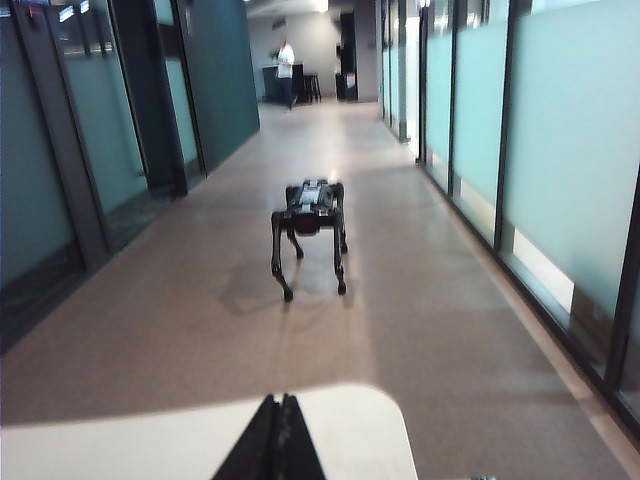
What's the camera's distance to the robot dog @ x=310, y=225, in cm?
215.7 centimeters

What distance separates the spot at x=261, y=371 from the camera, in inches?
71.9 inches

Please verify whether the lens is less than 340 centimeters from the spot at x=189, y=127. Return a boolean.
false

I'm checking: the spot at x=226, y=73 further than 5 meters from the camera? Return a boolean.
true

